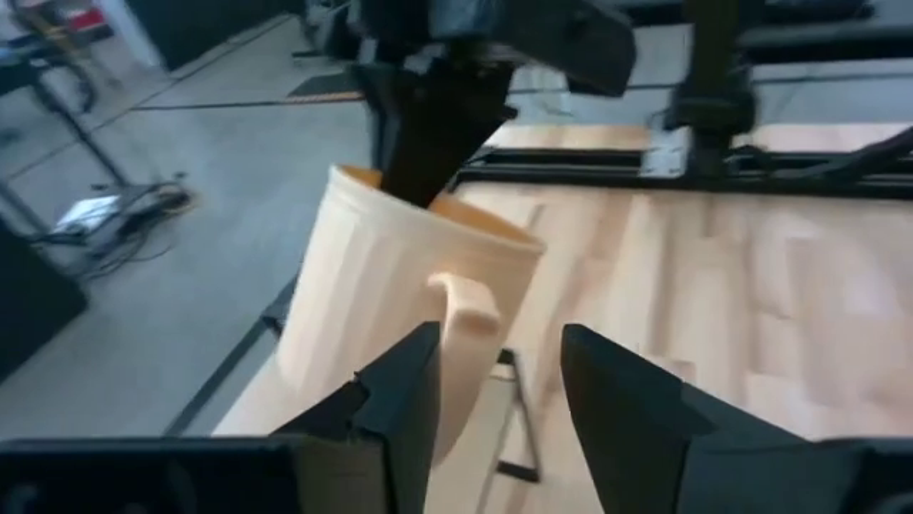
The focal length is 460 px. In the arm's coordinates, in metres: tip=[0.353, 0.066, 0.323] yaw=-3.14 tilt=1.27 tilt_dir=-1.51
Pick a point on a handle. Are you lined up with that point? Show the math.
Handle: at (464, 321)
Spot straight below the gripper: below the picture
Offset right in the picture ≈ -0.013 m
Offset up in the picture ≈ 0.028 m
Picture right, in the arm's axes = (cos(yaw), sin(yaw)) = (cos(-3.14), sin(-3.14)) = (-1.000, -0.002)
Picture up, in the arm's axes = (-sin(yaw), cos(yaw)) = (0.002, -1.000)
Move = offset right * picture right + offset up * picture up = -0.013 * (-1.000, -0.002) + 0.028 * (0.002, -1.000) = (0.013, -0.028) m
Goal = tip + move = (0.353, 0.066) + (0.013, -0.028) = (0.366, 0.038) m
Length of the move = sqrt(0.013^2 + (-0.028)^2) = 0.031 m
Lined up (within 0.02 m)? 0.031 >= 0.02, so no
